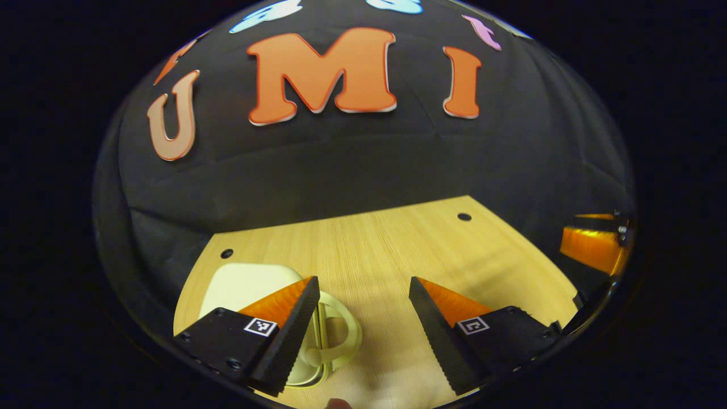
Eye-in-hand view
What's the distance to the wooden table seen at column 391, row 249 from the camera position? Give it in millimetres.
529 mm
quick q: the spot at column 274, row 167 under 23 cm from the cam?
No
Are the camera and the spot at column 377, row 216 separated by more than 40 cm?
Yes
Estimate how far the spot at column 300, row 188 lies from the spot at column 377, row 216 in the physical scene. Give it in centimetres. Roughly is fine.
31 cm
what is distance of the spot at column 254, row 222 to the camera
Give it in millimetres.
572 mm
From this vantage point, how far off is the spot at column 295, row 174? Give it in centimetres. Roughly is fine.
48 cm
